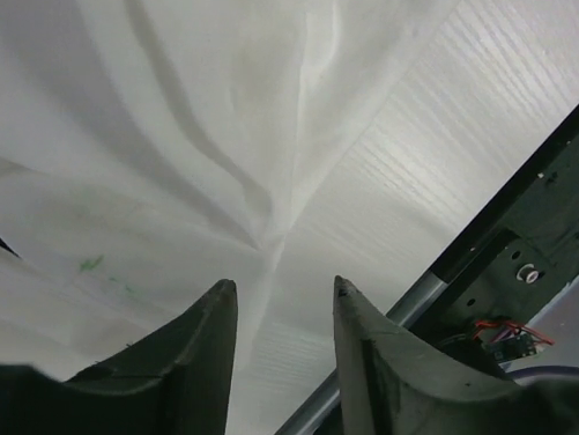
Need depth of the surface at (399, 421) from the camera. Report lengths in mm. 60
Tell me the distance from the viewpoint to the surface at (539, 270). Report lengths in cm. 30.3
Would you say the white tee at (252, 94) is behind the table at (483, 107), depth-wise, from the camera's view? No.
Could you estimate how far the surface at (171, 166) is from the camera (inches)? 6.7
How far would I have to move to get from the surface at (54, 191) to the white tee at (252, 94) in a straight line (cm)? 7.8
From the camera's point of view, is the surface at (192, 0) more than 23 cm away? No.
